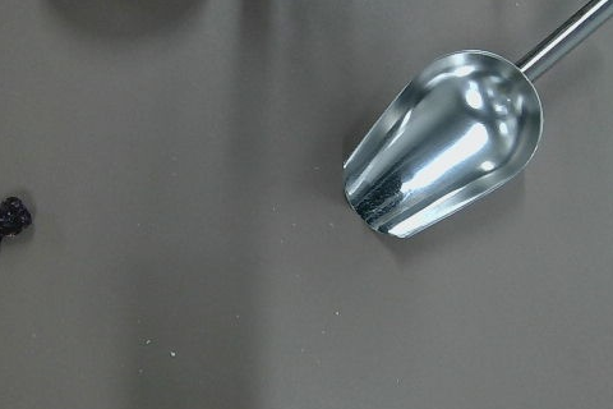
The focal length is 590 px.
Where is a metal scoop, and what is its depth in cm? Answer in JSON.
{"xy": [462, 129], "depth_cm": 42.1}
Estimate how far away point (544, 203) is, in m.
0.44
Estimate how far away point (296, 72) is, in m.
0.45
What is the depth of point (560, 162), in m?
0.44
